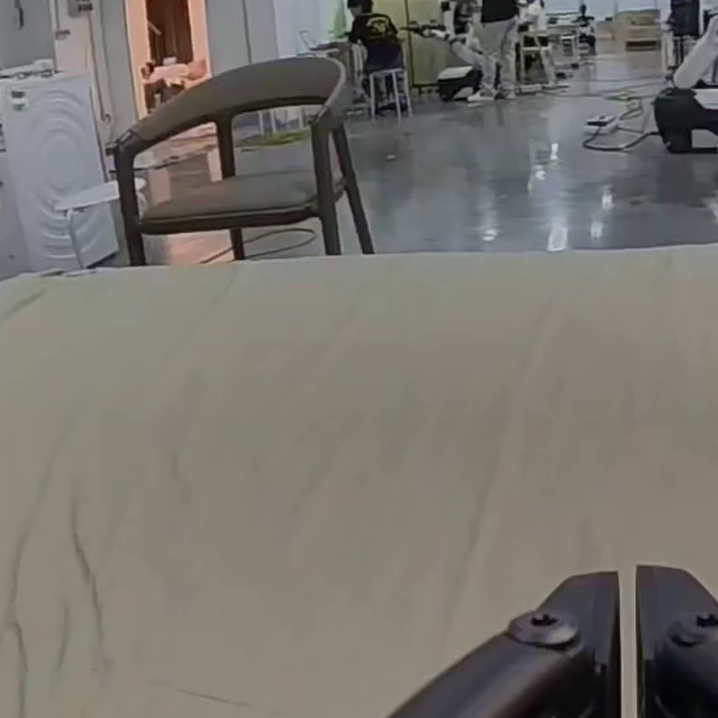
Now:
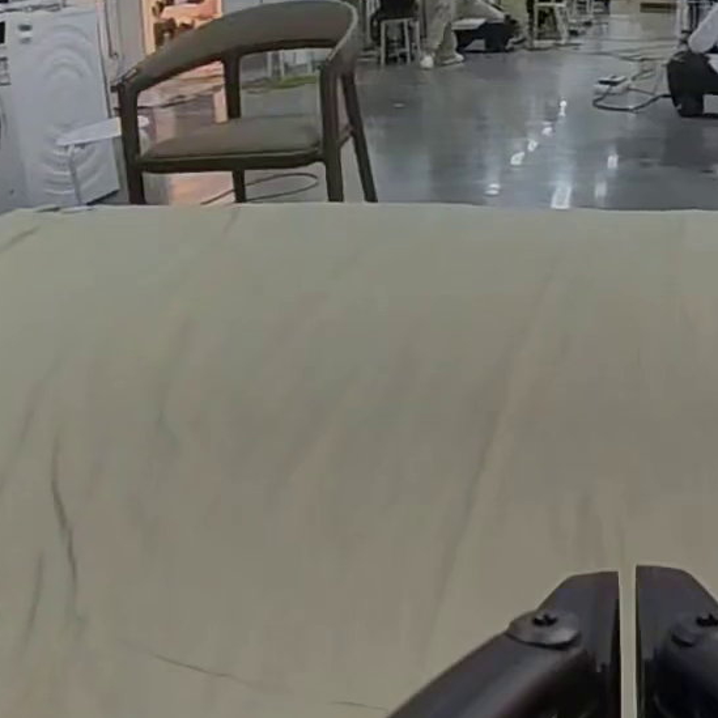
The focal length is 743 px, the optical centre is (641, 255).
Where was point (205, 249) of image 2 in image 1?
[209, 304]
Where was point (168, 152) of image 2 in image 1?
[165, 213]
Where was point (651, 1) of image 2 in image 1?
[636, 40]
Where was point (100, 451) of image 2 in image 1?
[117, 501]
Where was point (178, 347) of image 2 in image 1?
[188, 400]
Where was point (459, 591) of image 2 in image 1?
[467, 614]
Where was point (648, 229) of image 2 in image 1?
[638, 264]
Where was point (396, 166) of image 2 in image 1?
[391, 217]
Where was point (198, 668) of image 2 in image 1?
[221, 697]
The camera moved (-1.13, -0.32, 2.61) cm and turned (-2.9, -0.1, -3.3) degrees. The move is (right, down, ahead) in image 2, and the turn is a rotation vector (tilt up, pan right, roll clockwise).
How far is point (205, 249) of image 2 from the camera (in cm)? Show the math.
Same point in image 1: (209, 304)
Lens distortion: too large to triangulate
Depth by eye ≈ 86.4 cm
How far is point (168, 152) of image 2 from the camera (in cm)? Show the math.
Same point in image 1: (165, 213)
Lens distortion: too large to triangulate
Depth by eye ≈ 156.8 cm
